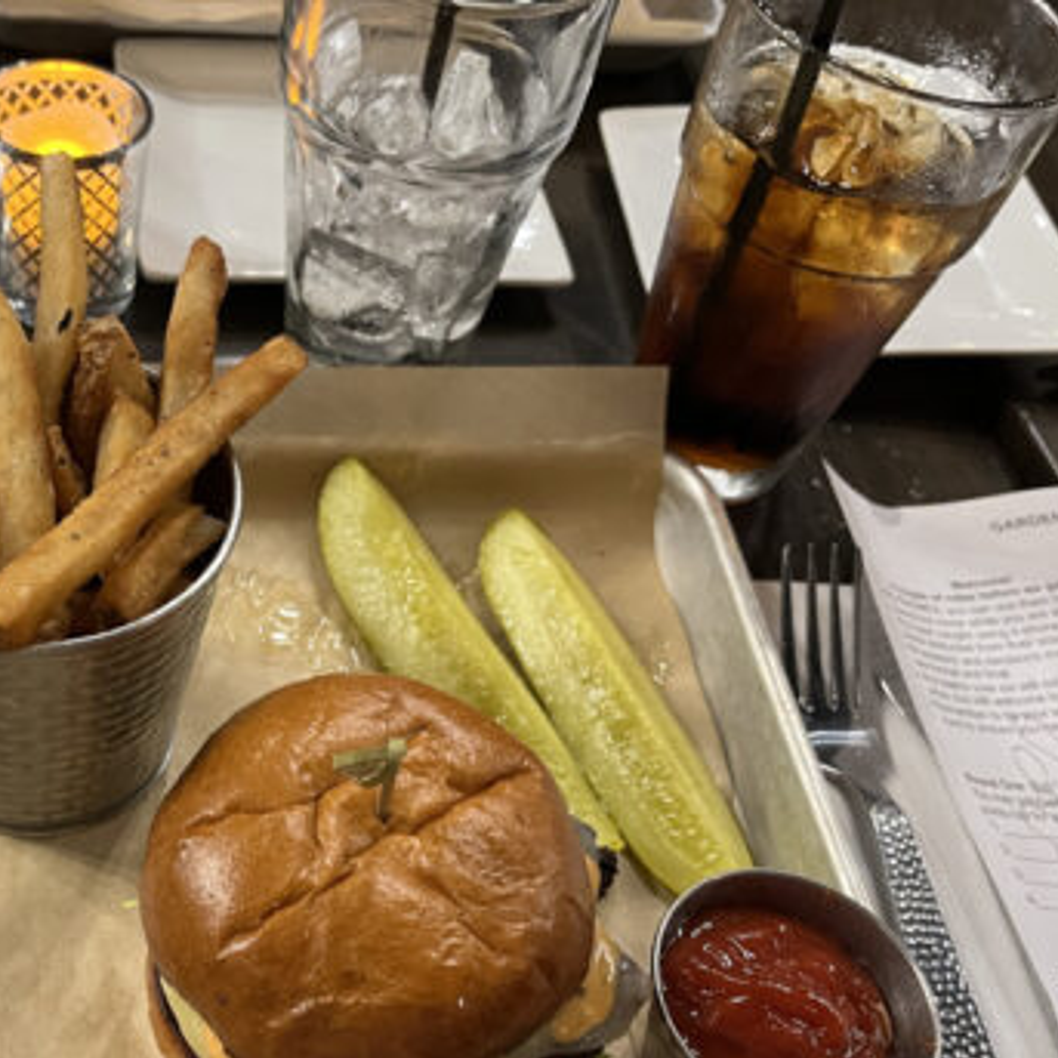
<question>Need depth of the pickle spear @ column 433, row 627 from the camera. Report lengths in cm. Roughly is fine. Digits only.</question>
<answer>51</answer>
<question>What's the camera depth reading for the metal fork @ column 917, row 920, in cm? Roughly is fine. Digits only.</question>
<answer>46</answer>
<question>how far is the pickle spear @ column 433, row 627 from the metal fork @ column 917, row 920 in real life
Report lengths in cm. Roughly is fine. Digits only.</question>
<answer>14</answer>
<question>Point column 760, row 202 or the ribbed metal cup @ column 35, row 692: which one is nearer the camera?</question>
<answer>ribbed metal cup @ column 35, row 692</answer>
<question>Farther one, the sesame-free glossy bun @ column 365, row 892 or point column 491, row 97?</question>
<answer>point column 491, row 97</answer>
